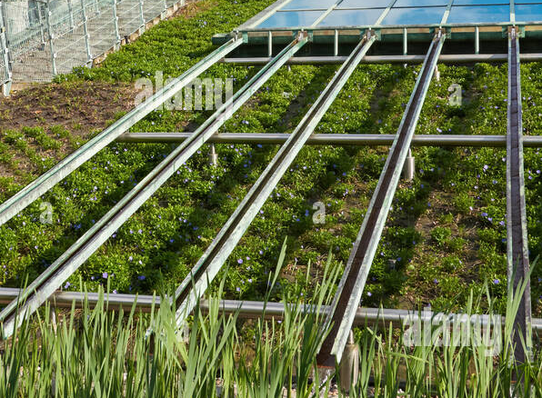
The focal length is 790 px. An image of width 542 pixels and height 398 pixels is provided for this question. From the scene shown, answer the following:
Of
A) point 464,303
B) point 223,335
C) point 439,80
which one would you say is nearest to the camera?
point 223,335

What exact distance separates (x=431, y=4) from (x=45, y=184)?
8447 mm

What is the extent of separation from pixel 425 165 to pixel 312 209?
138cm

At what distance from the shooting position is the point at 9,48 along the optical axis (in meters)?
10.7

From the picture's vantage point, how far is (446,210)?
734 cm

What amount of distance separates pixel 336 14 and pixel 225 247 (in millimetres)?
8505

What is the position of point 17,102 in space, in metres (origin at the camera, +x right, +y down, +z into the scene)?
(-3.39, -1.29, 10.27)

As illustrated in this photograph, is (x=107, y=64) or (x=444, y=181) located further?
(x=107, y=64)

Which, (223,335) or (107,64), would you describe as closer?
(223,335)

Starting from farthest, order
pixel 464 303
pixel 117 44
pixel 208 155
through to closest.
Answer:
pixel 117 44 > pixel 208 155 > pixel 464 303

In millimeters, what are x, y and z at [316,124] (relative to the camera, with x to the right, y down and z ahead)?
(458, -760, 8121)

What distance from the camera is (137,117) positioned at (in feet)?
28.5

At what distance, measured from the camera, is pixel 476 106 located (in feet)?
30.7

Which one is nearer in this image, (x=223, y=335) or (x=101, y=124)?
(x=223, y=335)

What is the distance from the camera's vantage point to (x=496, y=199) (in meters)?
7.42

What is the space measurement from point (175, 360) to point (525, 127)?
264 inches

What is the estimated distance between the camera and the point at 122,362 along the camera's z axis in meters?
2.71

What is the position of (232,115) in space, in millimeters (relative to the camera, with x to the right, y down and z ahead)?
(-449, -961, 9084)

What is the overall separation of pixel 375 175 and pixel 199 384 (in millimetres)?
5454

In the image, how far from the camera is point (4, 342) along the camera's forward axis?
3661 mm

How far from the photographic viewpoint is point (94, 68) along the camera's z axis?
38.1ft

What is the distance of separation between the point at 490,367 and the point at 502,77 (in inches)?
314

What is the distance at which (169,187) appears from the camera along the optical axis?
26.2 ft
